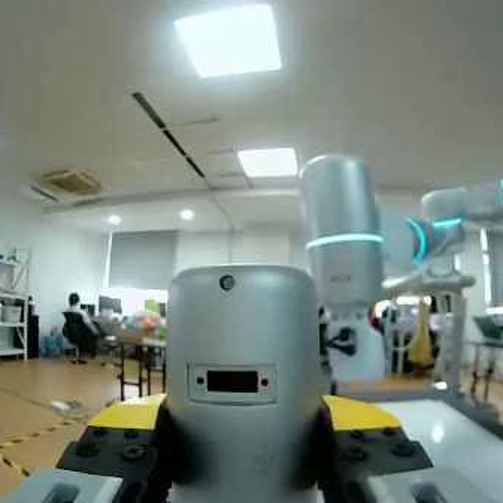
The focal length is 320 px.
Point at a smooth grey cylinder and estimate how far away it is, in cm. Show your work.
Position in the image: (341, 214)
Edges: (307, 237), (380, 228)
Span in the image = sqrt((380 - 307)^2 + (237 - 228)^2) = 74 px
Physical span: about 9.2 cm
Distance from the camera = focal length * physical span / span in the image = 320 * 9.2 / 74 = 39.8 cm
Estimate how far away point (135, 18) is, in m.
1.434
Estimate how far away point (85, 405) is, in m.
2.448
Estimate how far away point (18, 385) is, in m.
2.489
